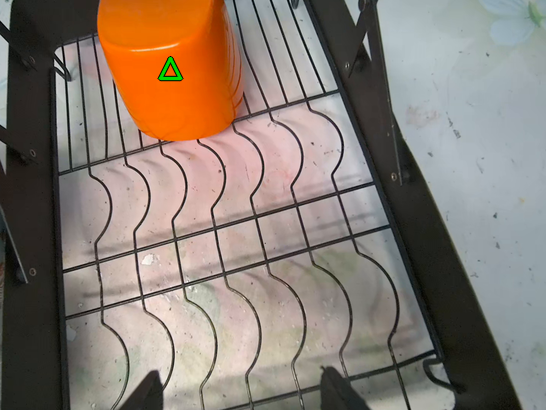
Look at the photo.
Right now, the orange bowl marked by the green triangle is 8 inches from the gripper tips.
